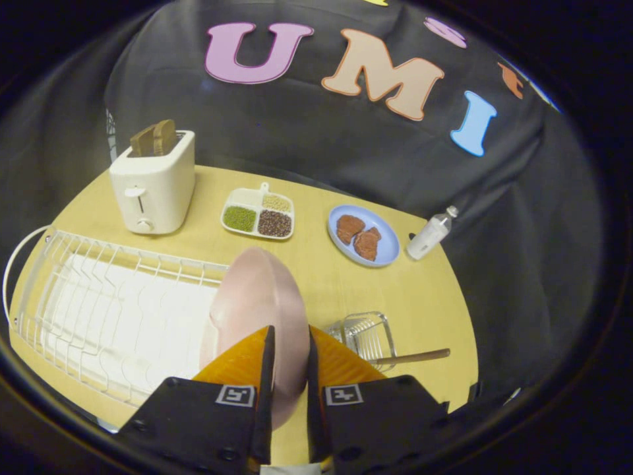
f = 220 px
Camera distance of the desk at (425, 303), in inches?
18.3
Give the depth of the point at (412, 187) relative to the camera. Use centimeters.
72.7
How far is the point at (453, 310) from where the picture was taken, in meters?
0.482
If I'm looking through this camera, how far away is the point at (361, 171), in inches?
27.6
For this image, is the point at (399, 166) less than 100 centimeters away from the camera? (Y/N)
Y
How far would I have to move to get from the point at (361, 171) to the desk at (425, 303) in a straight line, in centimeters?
51.3
